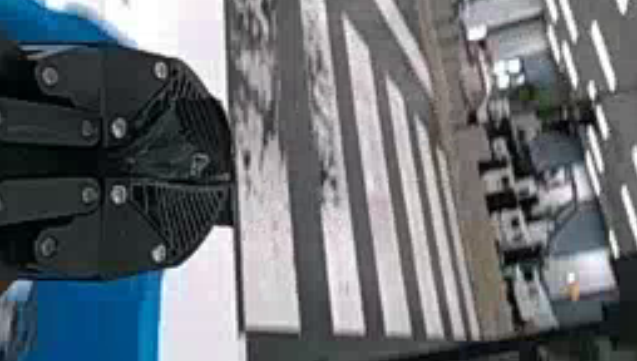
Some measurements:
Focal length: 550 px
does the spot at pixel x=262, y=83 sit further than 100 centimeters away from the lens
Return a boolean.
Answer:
True
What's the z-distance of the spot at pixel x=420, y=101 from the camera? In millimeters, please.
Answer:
5974 millimeters.
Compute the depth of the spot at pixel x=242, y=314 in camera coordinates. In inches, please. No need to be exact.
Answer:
75 inches.
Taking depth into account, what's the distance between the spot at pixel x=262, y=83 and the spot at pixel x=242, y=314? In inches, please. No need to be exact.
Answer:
41 inches.
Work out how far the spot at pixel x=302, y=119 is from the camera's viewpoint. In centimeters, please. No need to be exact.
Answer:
275 centimeters.
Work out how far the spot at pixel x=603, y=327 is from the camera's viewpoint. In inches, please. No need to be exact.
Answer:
49 inches.
